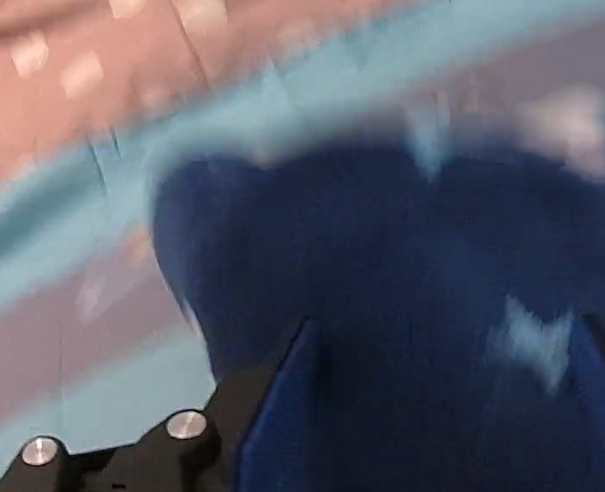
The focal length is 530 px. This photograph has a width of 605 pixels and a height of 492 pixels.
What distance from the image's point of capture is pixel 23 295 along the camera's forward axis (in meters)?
0.433

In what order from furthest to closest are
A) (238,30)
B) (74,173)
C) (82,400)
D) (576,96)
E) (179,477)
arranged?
(238,30) > (74,173) > (576,96) > (82,400) > (179,477)

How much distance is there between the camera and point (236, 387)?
3.85 inches

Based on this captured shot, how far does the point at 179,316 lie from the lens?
31.9cm

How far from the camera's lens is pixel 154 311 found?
0.331 meters

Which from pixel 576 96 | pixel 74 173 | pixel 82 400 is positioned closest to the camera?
pixel 82 400

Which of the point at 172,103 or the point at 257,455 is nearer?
the point at 257,455

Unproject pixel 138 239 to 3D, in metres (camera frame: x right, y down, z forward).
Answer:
(-0.132, -0.003, 0.407)

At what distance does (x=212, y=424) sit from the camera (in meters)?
0.085

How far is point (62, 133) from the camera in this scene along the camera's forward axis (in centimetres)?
64.4

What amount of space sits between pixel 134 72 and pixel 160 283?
1.391ft

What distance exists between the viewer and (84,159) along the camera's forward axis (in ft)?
2.000

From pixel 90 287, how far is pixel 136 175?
0.257m

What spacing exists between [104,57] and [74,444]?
593mm

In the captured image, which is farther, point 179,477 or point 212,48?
point 212,48

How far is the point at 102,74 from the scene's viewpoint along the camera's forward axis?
0.685m

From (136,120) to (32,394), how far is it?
15.89 inches

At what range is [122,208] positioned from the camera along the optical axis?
57.2 centimetres

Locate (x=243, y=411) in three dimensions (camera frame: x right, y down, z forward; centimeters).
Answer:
(-1.1, 2.9, 9.0)

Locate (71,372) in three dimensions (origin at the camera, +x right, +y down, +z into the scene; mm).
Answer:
(-158, 85, 323)

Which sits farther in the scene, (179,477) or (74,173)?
(74,173)

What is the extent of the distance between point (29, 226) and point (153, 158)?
0.178 meters

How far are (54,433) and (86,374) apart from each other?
46mm
